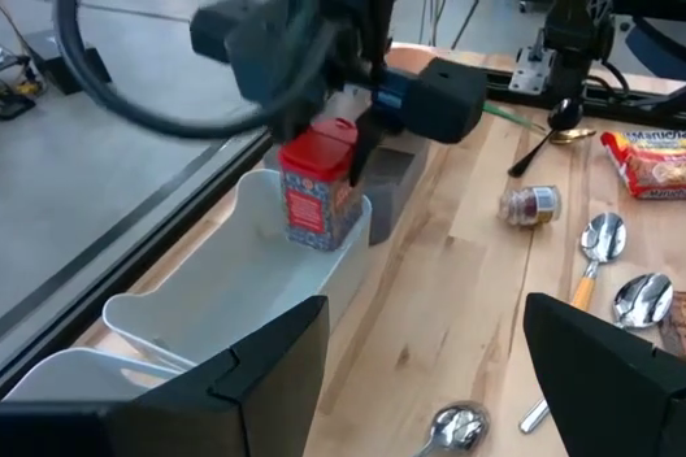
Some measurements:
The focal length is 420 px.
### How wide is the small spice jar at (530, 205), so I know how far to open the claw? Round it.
4 centimetres

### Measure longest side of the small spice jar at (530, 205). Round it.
6 centimetres

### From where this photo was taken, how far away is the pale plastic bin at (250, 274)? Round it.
42 centimetres

